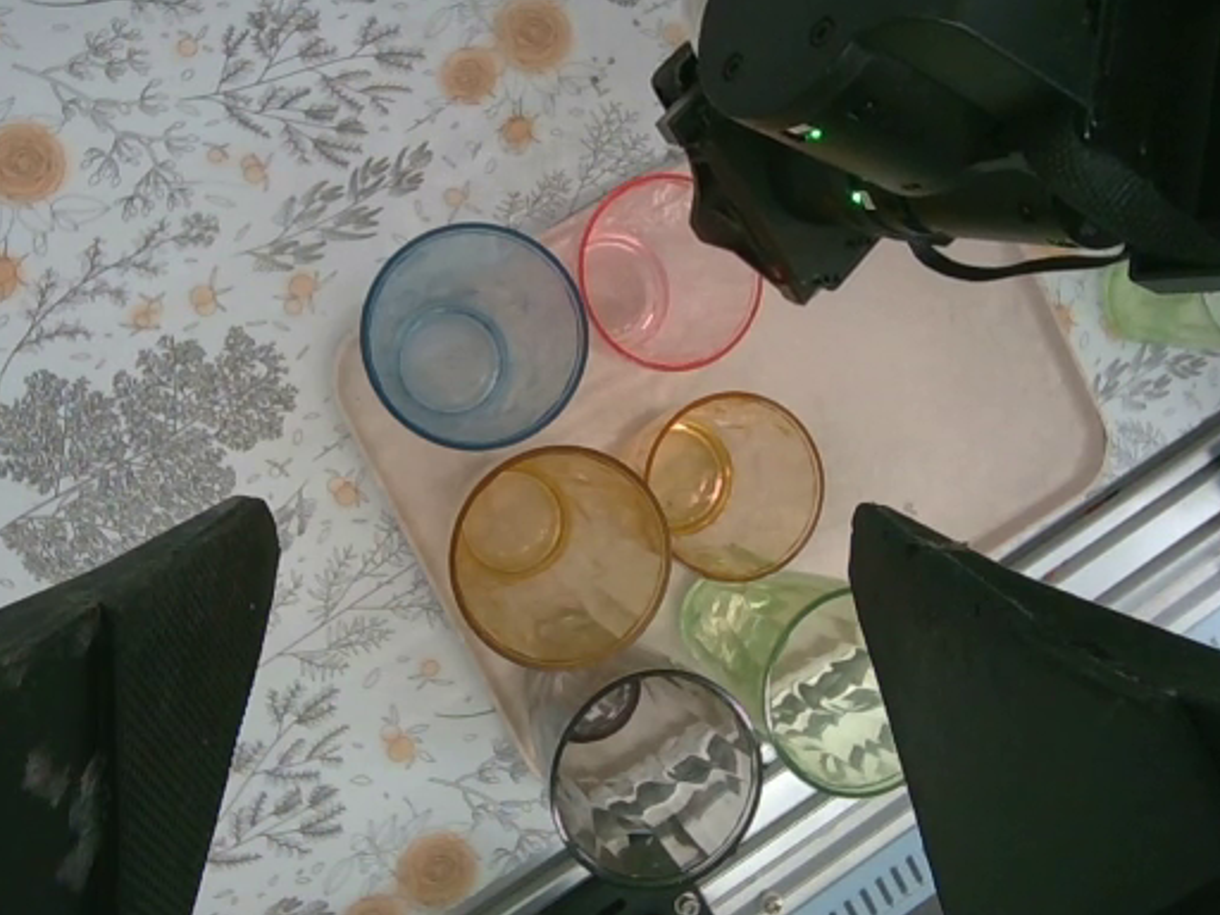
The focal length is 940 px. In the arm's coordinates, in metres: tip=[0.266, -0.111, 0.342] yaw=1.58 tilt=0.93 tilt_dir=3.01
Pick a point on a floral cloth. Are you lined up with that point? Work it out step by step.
Floral cloth: at (139, 84)
Where the gripper would land if lowered vertically: (447, 473)
Offset right in the picture ≈ -0.152 m
Offset up in the picture ≈ 0.190 m
Picture right, in the arm's axes = (cos(yaw), sin(yaw)) = (cos(1.58), sin(1.58)) = (-0.009, 1.000)
Picture up, in the arm's axes = (-sin(yaw), cos(yaw)) = (-1.000, -0.009)
Move = offset right × picture right + offset up × picture up = -0.152 × (-0.009, 1.000) + 0.190 × (-1.000, -0.009) = (-0.189, -0.154) m
Goal = tip + move = (0.266, -0.111) + (-0.189, -0.154) = (0.077, -0.265) m
Length of the move = √((-0.189)² + (-0.154)²) = 0.244 m
Lined up (within 0.02 m)? 0.244 ≥ 0.02, so no
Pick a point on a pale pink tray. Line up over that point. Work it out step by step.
Pale pink tray: at (937, 389)
Where the gripper would land if lowered vertically: (447, 473)
Offset right in the picture ≈ 0.276 m
Offset up in the picture ≈ 0.045 m
Picture right, in the arm's axes = (cos(yaw), sin(yaw)) = (cos(1.58), sin(1.58)) = (-0.009, 1.000)
Picture up, in the arm's axes = (-sin(yaw), cos(yaw)) = (-1.000, -0.009)
Move = offset right × picture right + offset up × picture up = 0.276 × (-0.009, 1.000) + 0.045 × (-1.000, -0.009) = (-0.047, 0.276) m
Goal = tip + move = (0.266, -0.111) + (-0.047, 0.276) = (0.219, 0.165) m
Length of the move = √((-0.047)² + 0.276²) = 0.280 m
Lined up before the move (within 0.02 m)? 0.280 ≥ 0.02, so no
